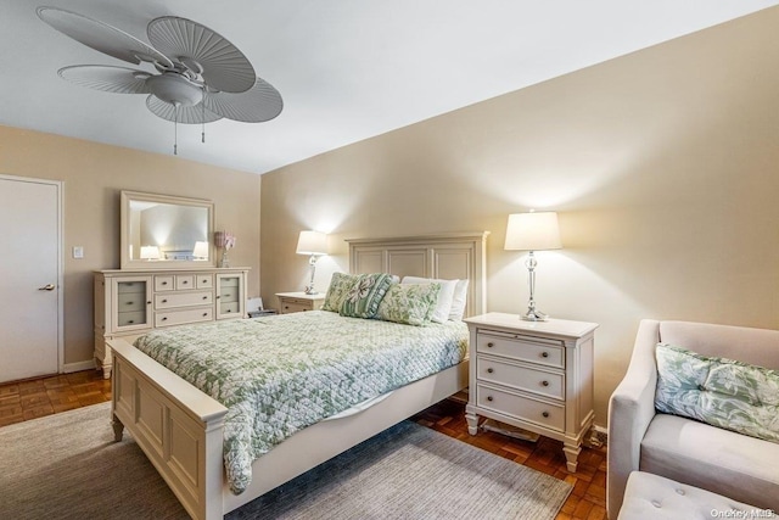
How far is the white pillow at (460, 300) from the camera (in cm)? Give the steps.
Endpoints: (464, 279), (455, 321)
True size ≈ 35.9 cm
Size in pixels = √((464 - 455)² + (321 - 279)²) = 43 px
Focal length ≈ 350 px
Distance = focal length · true size / size in pixels = 350 · 35.9 / 43 = 292.2 cm
